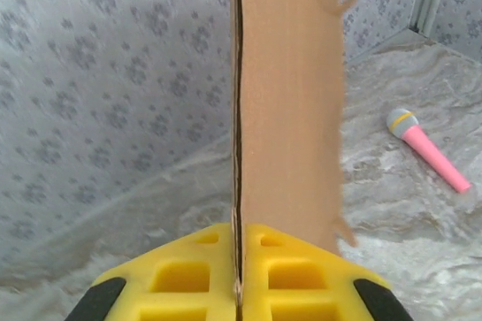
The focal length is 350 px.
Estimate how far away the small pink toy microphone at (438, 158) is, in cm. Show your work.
Actual size ≈ 17.7 cm
Edges: (391, 112), (468, 188)
Size in the image = √((468 - 391)² + (188 - 112)²) = 108 px
Depth = focal length · actual size / size in the image = 350 · 17.7 / 108 = 57.4 cm
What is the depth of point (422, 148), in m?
0.611
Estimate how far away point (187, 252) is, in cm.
7.2
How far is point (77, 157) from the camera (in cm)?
57.2
